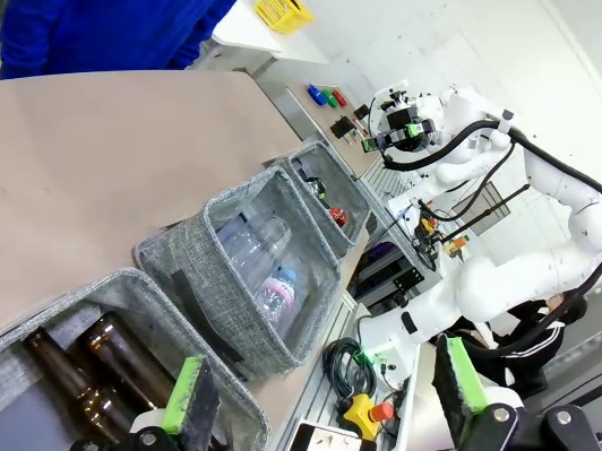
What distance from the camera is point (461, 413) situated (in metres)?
0.101

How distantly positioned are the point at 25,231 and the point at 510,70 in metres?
3.136

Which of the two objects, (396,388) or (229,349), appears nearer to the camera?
(229,349)

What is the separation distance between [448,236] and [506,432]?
253.9 centimetres

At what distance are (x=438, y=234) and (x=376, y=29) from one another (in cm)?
160.6

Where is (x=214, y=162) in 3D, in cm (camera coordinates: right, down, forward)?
(-15.7, -11.6, 73.2)

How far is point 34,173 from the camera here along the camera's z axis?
409mm

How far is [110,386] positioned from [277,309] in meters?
0.331

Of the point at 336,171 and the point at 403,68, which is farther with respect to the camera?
the point at 403,68

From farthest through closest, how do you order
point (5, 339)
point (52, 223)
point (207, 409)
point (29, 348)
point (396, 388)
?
1. point (396, 388)
2. point (52, 223)
3. point (29, 348)
4. point (5, 339)
5. point (207, 409)

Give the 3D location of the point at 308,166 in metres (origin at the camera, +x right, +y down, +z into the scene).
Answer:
(0.018, -0.148, 1.029)

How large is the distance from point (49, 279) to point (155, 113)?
0.397m

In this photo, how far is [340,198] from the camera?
1.046m

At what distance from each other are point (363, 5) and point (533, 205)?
2.028 metres

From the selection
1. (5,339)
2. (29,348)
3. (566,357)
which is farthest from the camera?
(566,357)

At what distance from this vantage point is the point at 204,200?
644mm

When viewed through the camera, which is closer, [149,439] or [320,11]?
[149,439]

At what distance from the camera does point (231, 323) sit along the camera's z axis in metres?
0.439

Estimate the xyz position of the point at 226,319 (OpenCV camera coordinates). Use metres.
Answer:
(-0.082, 0.103, 0.438)

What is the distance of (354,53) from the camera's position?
116.11 inches

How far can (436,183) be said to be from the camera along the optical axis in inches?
81.50

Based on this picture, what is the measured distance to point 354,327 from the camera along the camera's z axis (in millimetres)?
1071

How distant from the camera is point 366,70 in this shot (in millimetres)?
2968
